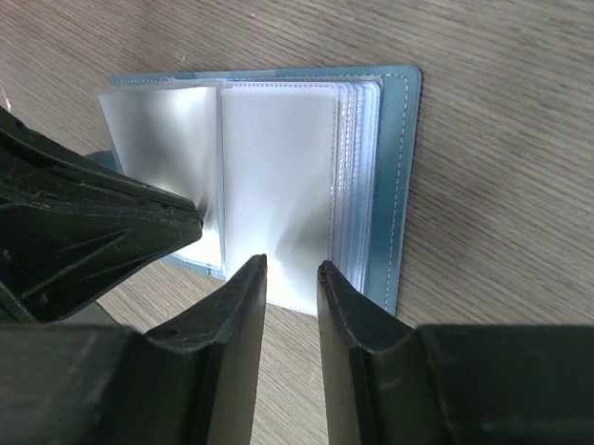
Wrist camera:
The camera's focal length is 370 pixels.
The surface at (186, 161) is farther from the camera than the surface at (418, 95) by 55 mm.
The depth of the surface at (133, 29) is 192 mm.
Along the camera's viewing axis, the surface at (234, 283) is 113 mm out.
